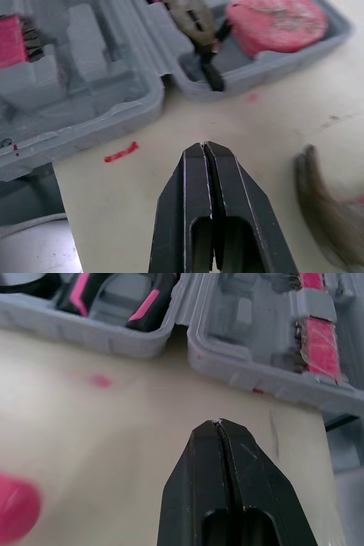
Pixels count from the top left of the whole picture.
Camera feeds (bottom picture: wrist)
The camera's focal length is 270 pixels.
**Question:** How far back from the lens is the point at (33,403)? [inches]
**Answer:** Approx. 4.8 in.

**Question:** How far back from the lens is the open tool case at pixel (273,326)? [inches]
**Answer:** Approx. 6.3 in.

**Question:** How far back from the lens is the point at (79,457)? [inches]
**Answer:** Approx. 4.5 in.

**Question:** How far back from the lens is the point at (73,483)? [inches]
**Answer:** Approx. 4.2 in.

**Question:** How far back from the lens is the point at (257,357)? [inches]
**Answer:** Approx. 5.8 in.

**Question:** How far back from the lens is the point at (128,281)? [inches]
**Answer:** Approx. 6.1 in.

